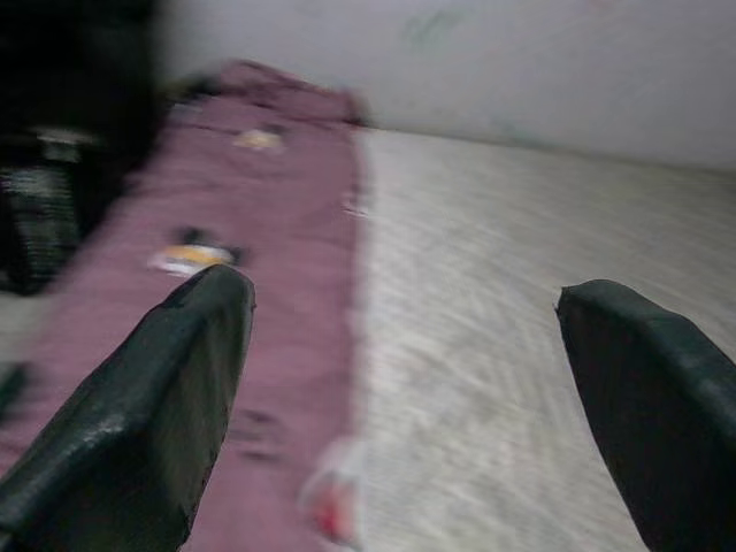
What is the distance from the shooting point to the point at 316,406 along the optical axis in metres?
0.494

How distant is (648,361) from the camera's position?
0.232 feet

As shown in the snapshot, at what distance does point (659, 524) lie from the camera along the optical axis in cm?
7.0

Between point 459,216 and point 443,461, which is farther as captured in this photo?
point 459,216

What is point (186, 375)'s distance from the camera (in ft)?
0.219

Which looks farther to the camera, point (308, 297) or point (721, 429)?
point (308, 297)

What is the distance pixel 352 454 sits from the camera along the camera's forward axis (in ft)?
1.576

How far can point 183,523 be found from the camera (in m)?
0.071

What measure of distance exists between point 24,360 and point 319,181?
58.1 cm

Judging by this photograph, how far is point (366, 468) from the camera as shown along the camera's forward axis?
0.485 meters

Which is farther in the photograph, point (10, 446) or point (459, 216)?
point (459, 216)

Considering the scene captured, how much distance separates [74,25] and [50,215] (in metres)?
0.440

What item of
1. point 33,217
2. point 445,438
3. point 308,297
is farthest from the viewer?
point 33,217

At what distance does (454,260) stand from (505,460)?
0.390 m

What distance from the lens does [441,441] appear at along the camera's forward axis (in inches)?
20.62

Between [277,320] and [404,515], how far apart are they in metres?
0.277

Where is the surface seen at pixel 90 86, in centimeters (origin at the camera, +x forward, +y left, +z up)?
(94.5, 57.2, 38.2)

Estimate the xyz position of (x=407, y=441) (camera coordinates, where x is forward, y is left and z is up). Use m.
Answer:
(0.518, -0.043, -0.189)

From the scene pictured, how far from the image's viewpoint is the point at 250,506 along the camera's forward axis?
367 mm

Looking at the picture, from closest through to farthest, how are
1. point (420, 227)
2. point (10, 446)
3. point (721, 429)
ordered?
point (721, 429), point (10, 446), point (420, 227)

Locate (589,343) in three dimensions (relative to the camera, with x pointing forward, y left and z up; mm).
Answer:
(90, -43, -14)

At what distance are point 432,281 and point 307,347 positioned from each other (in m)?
0.283

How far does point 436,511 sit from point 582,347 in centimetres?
42.8
